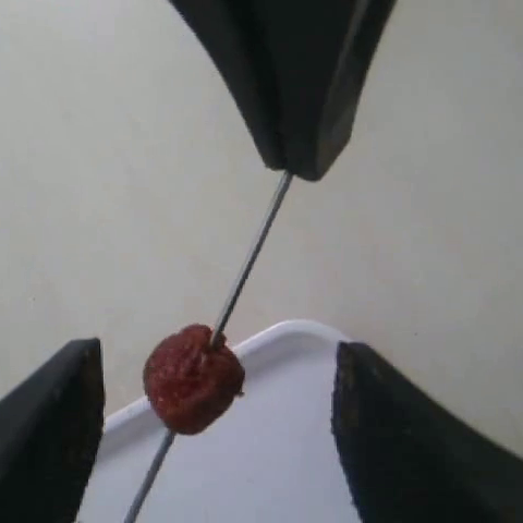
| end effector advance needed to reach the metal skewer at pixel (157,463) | 4.6 inches. |
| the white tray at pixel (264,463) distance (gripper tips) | 6.7 inches. |
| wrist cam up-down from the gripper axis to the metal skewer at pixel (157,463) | Down: 5.3 inches. |
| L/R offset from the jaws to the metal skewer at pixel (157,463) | Left: 1.3 inches. |
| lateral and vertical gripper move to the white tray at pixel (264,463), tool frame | Right: 0.9 inches / down: 5.0 inches. |
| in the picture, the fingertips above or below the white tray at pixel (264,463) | Above. |
